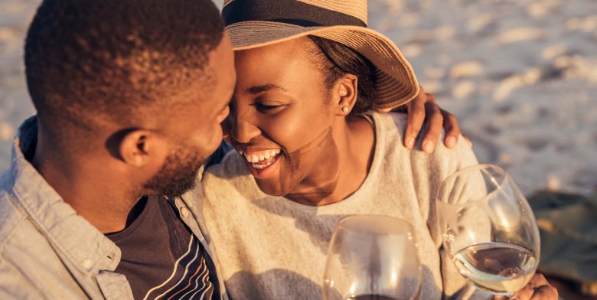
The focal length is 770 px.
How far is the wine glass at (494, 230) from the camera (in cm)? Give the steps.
Edge pixels: (492, 164), (492, 294)
True size ≈ 13.0 cm
Size in the image = 294 − 164 = 130 px
Distance from the camera = focal length × true size / size in the image = 770 × 13.0 / 130 = 77.0 cm
